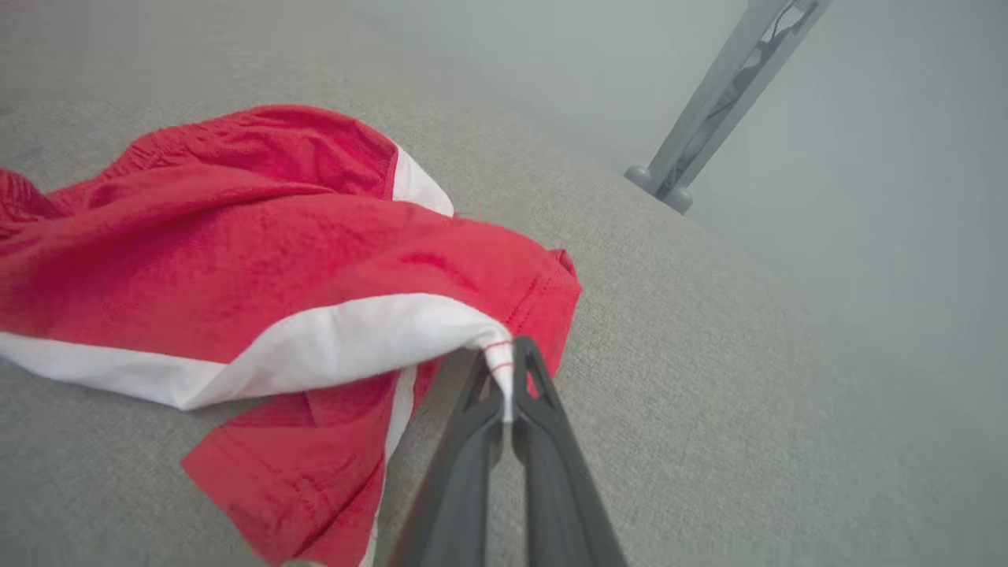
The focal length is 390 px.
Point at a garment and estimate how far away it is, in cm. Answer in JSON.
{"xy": [261, 266], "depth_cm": 15.5}
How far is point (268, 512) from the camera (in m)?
0.109
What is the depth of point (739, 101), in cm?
49.8
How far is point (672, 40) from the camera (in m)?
0.486
